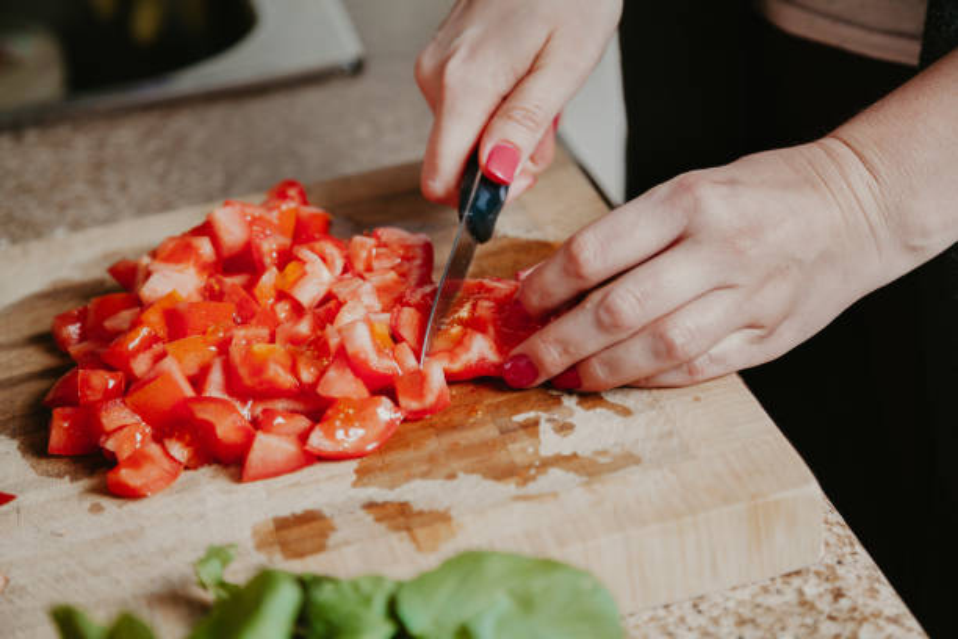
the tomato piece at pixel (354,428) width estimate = 0.02 m.
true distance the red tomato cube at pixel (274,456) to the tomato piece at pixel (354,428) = 0.03 m.
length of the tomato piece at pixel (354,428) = 0.04 m.
